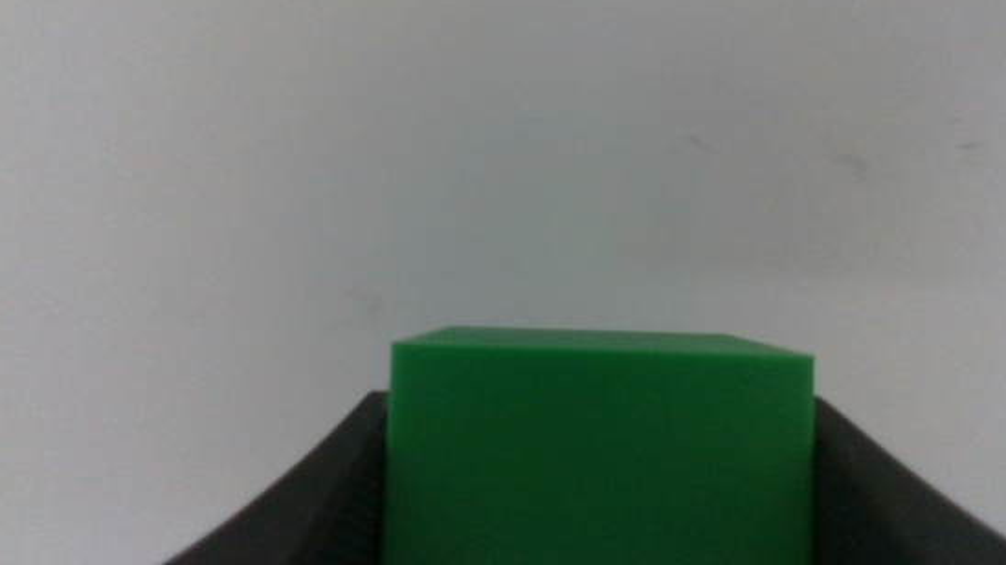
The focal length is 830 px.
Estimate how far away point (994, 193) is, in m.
0.234
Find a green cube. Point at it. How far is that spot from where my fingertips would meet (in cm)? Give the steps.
Where the fingertips would meet: at (590, 454), depth ≈ 11.9 cm
Green cube: at (599, 446), depth ≈ 10.5 cm
Ahead = object depth - fingertip depth = 10.5 - 11.9 = -1.4 cm
Right of the fingertips ≈ 0.0 cm
Down from the fingertips ≈ -0.4 cm
Total distance = sqrt(ahead^2 + right^2 + down^2) = sqrt((-1.4)^2 + 0.0^2 + (-0.4)^2) = 1.5 cm
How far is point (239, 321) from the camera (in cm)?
22.8
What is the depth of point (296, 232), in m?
0.230
